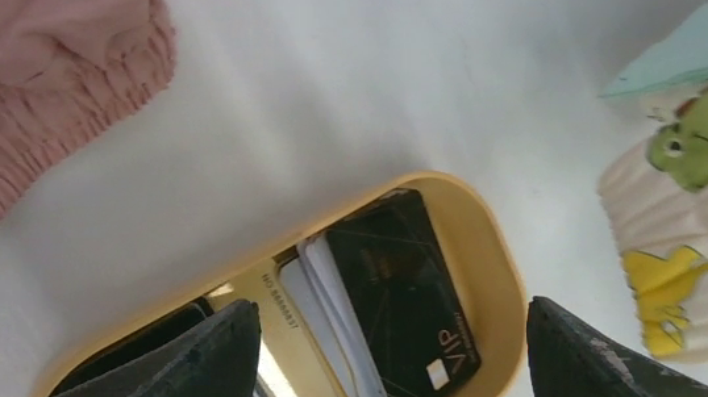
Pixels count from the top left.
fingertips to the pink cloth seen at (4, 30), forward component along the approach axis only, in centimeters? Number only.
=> 5.5
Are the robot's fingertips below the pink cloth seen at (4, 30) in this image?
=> yes
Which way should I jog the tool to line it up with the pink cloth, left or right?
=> left
